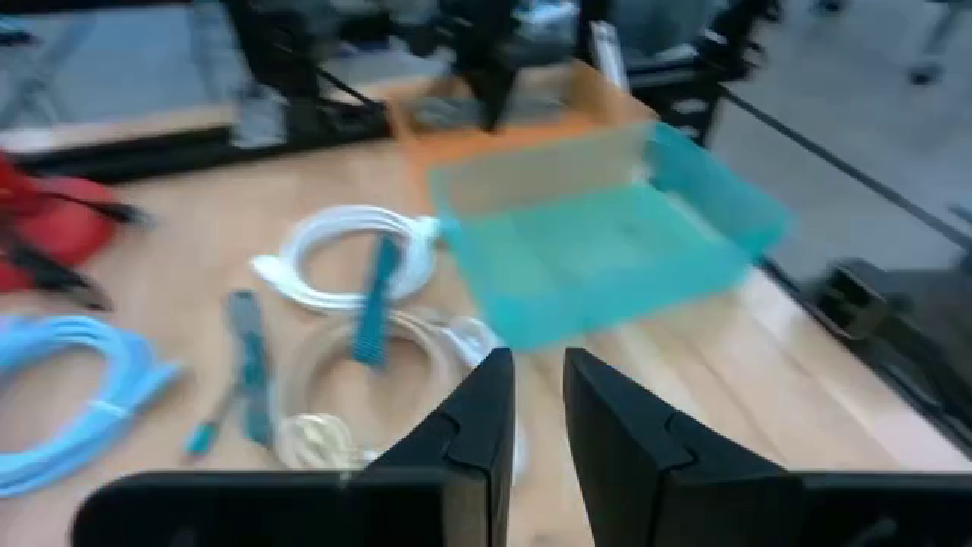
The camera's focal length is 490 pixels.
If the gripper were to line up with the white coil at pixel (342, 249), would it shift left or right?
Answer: Left.
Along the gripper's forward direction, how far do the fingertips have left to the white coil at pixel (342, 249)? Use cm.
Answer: 34.1 centimetres.
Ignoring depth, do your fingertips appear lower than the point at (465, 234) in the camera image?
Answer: Yes.
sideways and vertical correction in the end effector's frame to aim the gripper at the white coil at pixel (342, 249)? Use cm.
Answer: Left 14.8 centimetres and down 7.5 centimetres.
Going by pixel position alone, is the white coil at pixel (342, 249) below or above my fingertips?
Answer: Above.
